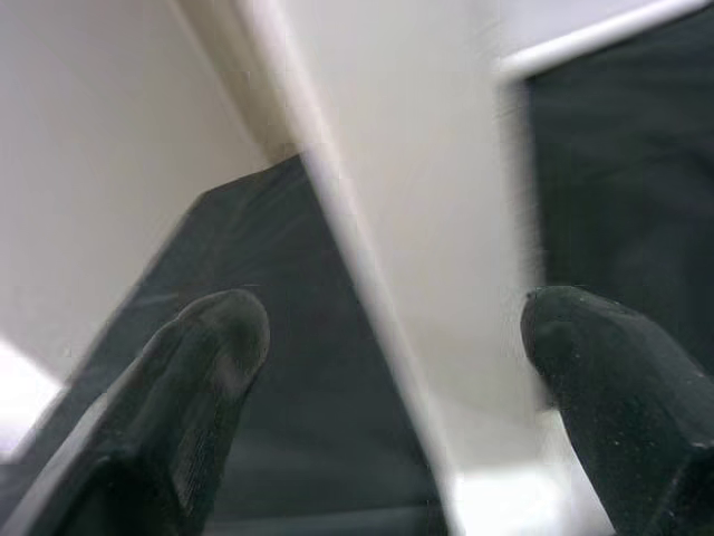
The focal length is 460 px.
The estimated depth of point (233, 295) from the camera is 9.6 centimeters.
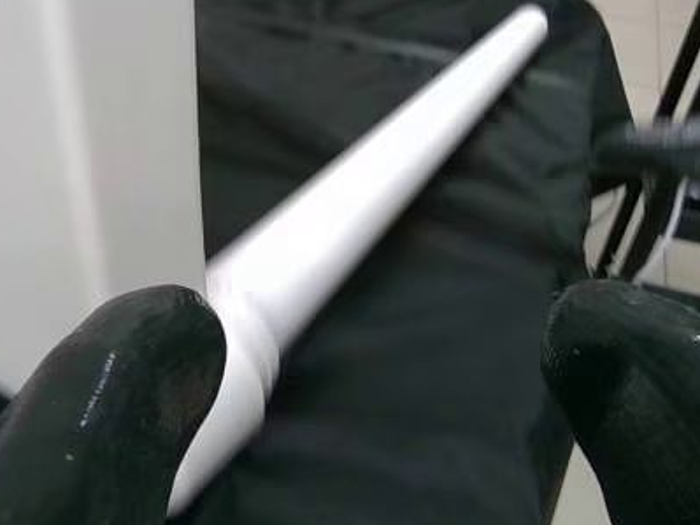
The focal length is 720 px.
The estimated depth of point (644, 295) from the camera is 8.5 centimeters.
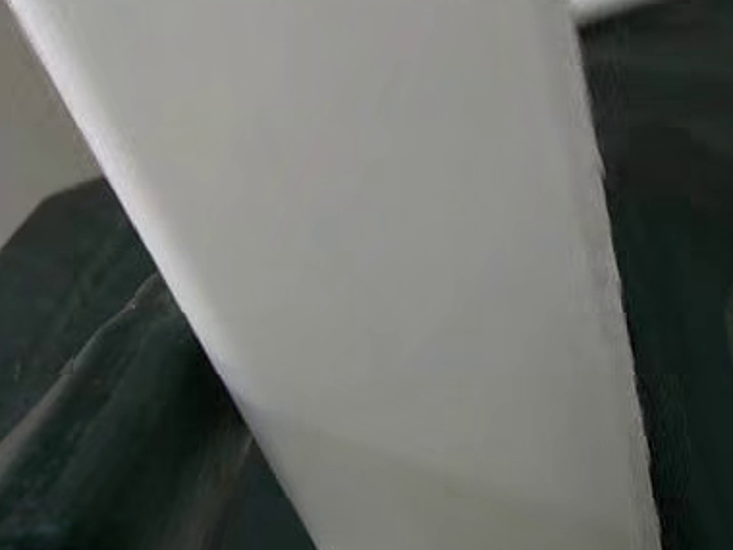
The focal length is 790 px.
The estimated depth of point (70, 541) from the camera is 6.1 centimeters.
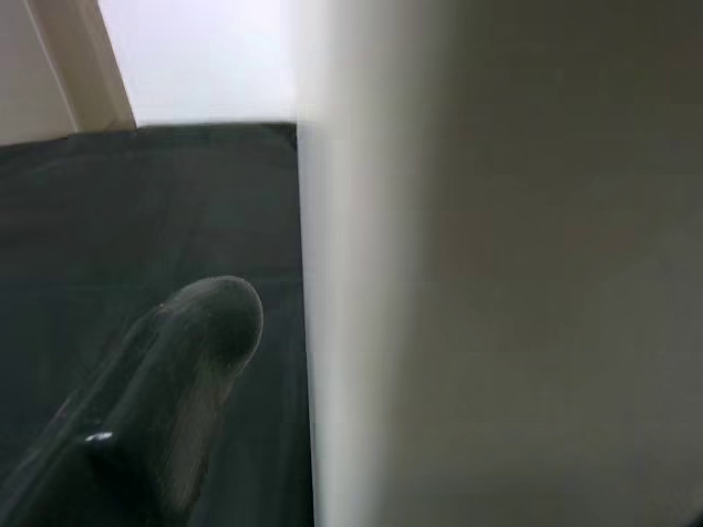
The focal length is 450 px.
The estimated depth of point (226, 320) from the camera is 7.9 centimeters.
